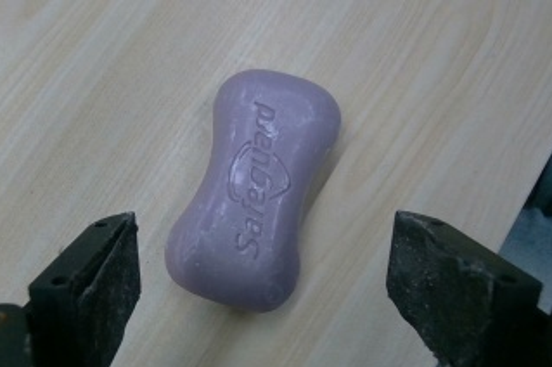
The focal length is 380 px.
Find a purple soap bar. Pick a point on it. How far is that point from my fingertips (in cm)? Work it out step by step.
Where the fingertips would meet: pixel (267, 232), depth ≈ 11.4 cm
Purple soap bar: pixel (234, 238), depth ≈ 13.2 cm
Ahead = object depth − fingertip depth = 13.2 − 11.4 = 1.8 cm
Right of the fingertips ≈ -1.0 cm
Down from the fingertips ≈ 0.3 cm
Distance = √(ahead² + right² + down²) = √(1.8² + (-1.0)² + 0.3²) = 2.1 cm
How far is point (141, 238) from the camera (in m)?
0.16
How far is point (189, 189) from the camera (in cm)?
16.8
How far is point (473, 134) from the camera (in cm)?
16.8
